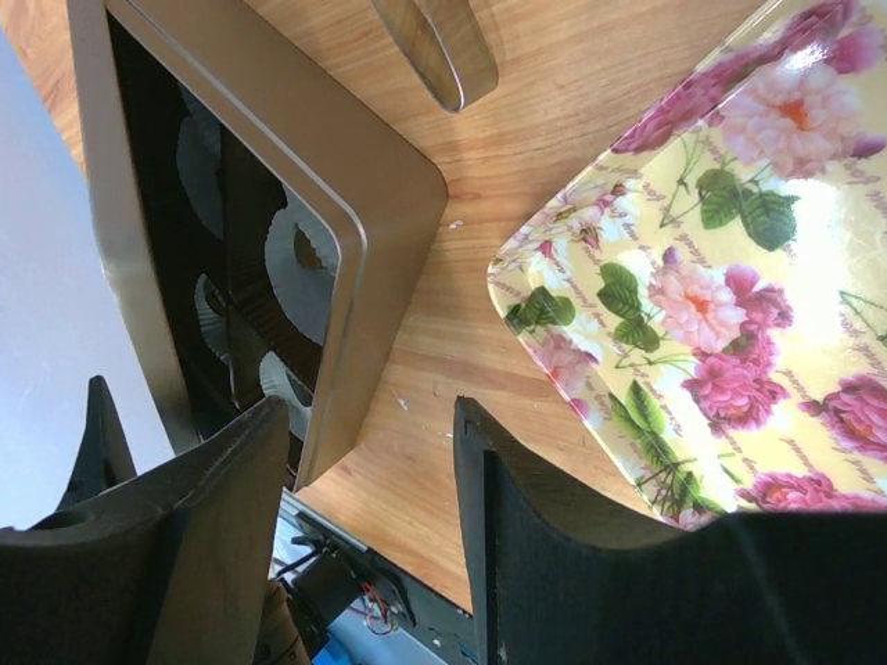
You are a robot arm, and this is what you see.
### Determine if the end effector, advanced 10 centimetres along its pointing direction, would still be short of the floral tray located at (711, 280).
no

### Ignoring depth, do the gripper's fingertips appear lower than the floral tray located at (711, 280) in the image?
yes

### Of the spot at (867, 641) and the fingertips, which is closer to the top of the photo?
the fingertips

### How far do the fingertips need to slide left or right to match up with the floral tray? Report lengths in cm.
10.8 centimetres right

